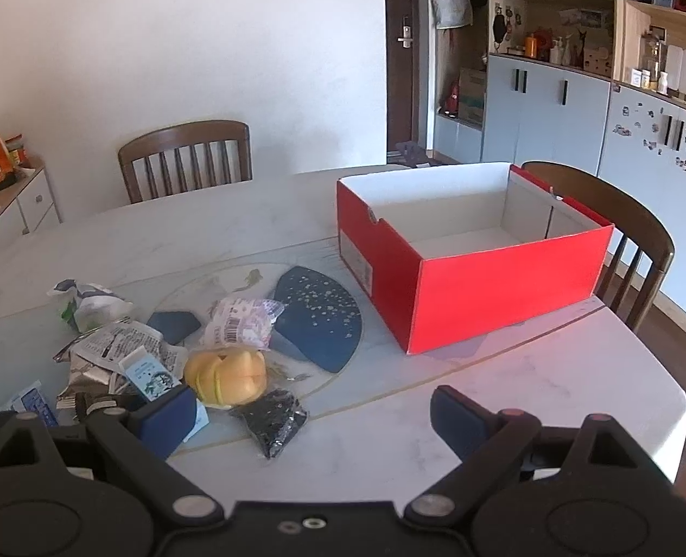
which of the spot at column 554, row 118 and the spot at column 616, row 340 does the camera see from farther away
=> spot at column 554, row 118
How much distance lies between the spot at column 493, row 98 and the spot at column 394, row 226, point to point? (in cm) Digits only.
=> 240.1
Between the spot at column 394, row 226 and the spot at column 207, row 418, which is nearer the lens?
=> spot at column 207, row 418
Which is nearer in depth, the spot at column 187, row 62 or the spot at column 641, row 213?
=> spot at column 641, row 213
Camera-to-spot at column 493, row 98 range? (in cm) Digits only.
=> 242.6
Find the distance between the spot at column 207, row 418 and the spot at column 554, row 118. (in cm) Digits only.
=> 240.8
